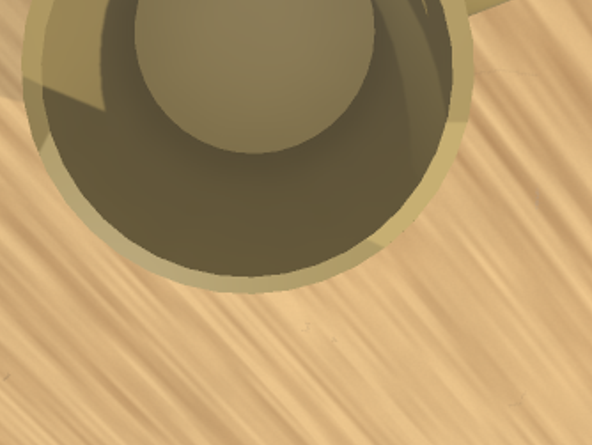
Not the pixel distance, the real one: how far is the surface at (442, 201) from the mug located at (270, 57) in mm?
62
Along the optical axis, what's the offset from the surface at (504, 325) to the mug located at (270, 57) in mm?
-34
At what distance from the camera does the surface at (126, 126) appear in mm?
144
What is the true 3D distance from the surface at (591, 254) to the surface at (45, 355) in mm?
161
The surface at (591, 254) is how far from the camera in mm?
202
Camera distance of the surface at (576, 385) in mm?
217
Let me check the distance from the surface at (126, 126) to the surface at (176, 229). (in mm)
33
